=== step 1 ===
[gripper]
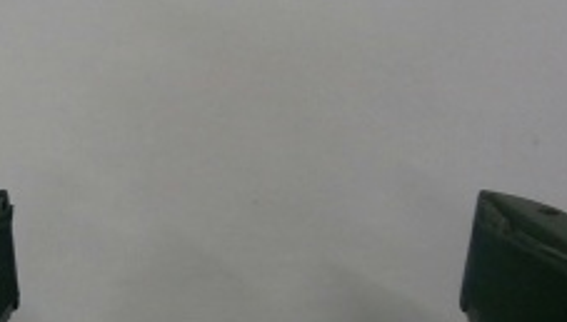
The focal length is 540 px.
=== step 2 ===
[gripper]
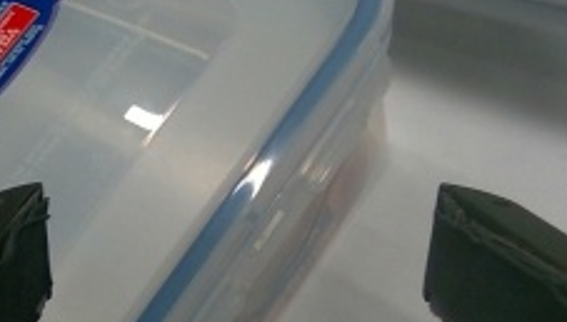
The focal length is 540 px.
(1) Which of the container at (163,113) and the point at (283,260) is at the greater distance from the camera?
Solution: the point at (283,260)
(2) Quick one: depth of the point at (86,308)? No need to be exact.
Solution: 4 inches
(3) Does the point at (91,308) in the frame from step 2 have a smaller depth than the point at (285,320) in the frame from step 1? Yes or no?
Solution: yes
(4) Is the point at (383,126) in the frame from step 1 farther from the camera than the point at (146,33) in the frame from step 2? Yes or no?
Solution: yes
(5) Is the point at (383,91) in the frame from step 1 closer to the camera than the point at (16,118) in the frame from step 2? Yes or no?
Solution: no
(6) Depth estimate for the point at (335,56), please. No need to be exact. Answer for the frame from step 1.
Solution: 6 inches
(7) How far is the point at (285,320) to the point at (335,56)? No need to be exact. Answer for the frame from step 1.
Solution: 3 inches
